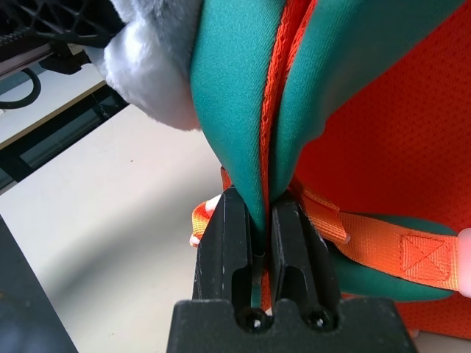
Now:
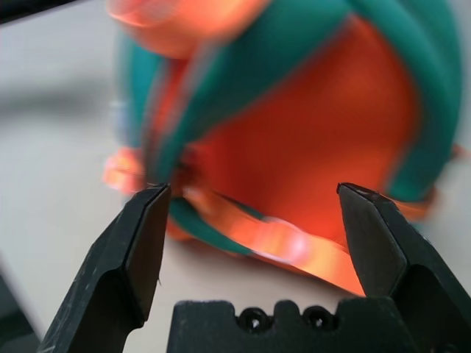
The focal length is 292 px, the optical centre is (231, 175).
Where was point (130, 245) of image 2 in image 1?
on the gripper
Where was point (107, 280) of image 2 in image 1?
on the gripper
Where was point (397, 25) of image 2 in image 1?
out of view
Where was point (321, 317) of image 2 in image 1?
on the gripper
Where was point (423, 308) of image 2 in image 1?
on the gripper
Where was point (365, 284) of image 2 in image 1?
on the gripper
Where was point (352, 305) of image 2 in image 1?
on the gripper
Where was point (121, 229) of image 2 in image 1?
on the gripper
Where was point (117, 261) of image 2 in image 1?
on the gripper
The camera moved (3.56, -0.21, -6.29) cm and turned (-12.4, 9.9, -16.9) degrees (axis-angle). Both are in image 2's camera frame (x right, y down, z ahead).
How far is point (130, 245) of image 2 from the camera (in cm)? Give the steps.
In image 1: it moves with the camera, so can't triangulate
Estimated depth ~ 8.2 cm
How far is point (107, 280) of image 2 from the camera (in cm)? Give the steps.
In image 1: it moves with the camera, so can't triangulate
Estimated depth ~ 7.4 cm
